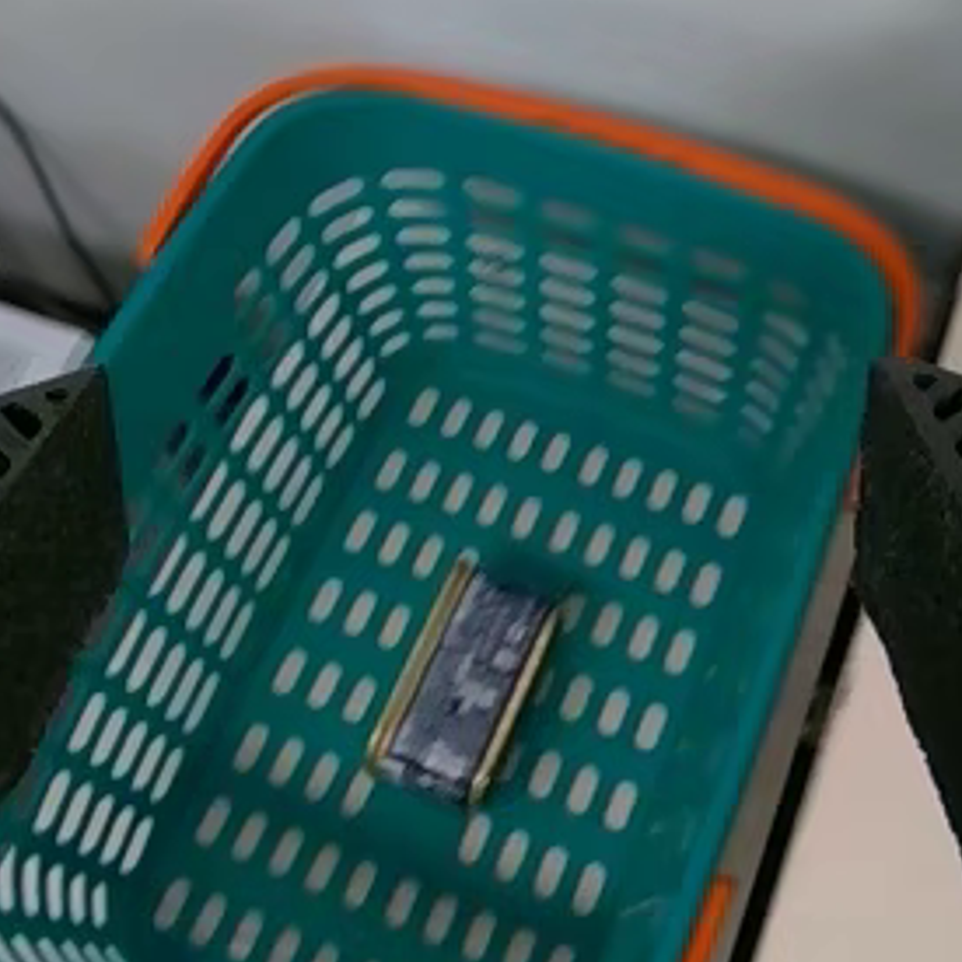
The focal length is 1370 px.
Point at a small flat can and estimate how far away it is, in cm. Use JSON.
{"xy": [460, 680], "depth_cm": 58.4}
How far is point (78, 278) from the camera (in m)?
1.062
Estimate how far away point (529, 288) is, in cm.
64.3
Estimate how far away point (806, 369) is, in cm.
57.2
